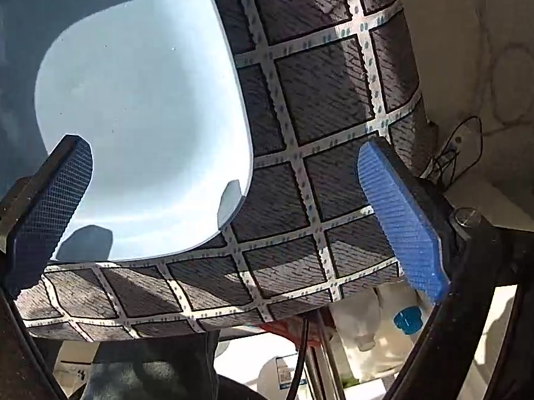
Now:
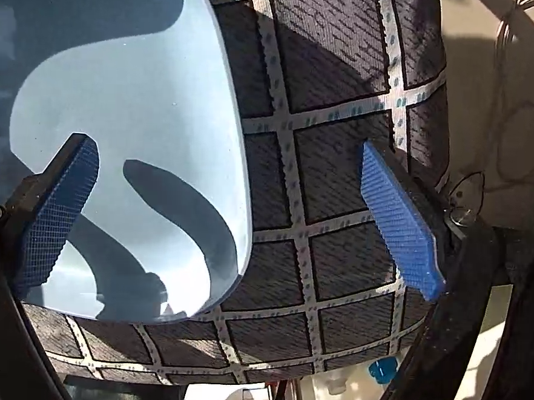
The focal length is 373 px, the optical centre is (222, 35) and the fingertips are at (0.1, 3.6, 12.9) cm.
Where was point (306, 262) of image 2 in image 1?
[305, 182]
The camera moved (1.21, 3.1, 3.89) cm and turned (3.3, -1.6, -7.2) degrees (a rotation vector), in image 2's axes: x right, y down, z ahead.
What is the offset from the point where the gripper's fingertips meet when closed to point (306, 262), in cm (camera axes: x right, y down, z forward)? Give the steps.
In image 1: (305, 182)
Lens distortion: too large to triangulate
Depth by eye ≈ 15.6 cm
Right of the camera ≈ 4.1 cm
Down from the camera ≈ 11.2 cm
Offset = (right, down, depth) - fingertips = (4.1, 11.2, 15.6) - (0.1, 3.6, 12.9) = (4.0, 7.6, 2.7) cm
Between the fingers? no
